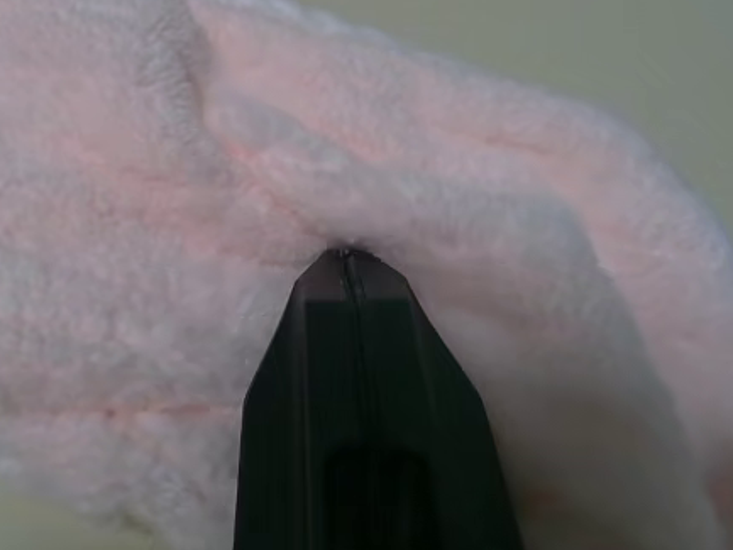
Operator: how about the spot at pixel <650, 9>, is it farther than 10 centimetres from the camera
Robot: yes
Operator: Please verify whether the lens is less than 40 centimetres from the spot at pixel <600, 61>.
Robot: yes
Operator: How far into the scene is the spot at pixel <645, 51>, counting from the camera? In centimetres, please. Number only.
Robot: 17.0
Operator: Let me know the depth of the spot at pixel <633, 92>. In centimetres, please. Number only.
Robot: 16.6
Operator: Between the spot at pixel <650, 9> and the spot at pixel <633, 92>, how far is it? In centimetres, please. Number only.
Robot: 2.6
